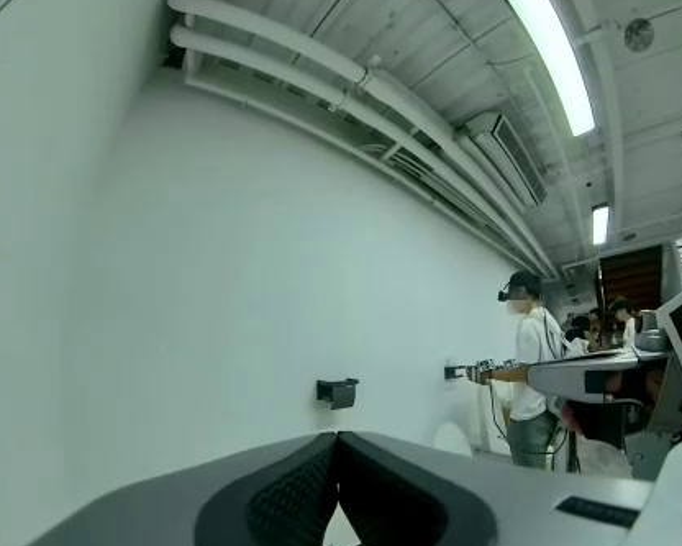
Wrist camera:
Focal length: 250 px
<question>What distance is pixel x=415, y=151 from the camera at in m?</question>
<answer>I'd say 1.58 meters.</answer>
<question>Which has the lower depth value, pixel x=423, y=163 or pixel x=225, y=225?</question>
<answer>Closer: pixel x=225, y=225</answer>
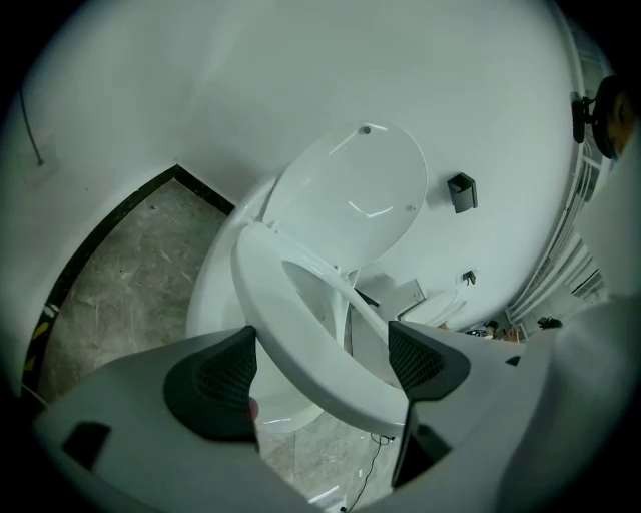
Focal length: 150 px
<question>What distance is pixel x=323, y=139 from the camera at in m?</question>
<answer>I'd say 0.25 meters.</answer>
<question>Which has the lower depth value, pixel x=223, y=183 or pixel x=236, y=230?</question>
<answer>Closer: pixel x=236, y=230</answer>
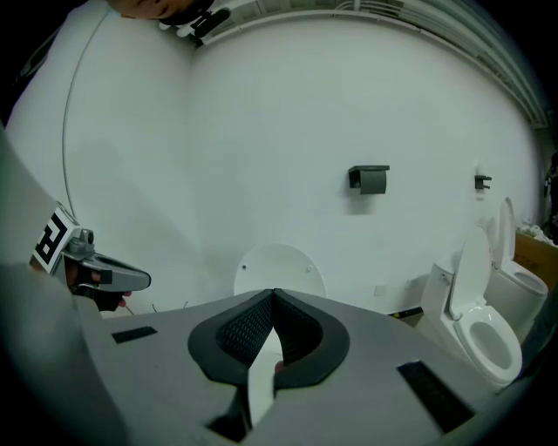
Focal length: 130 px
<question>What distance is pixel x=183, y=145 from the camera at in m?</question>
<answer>I'd say 0.75 meters.</answer>
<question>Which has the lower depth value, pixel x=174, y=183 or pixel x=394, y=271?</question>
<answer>Closer: pixel x=394, y=271</answer>
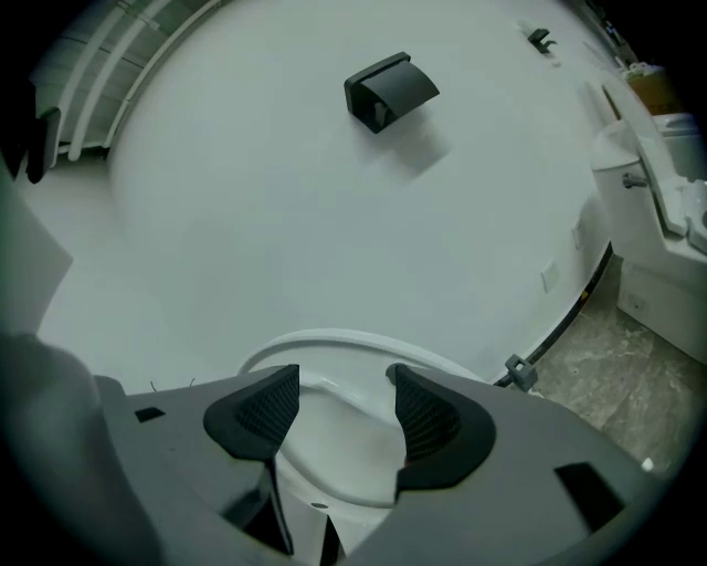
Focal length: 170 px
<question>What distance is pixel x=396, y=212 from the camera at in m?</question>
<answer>I'd say 0.36 meters.</answer>
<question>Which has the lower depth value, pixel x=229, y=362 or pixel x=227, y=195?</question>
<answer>Closer: pixel x=227, y=195</answer>
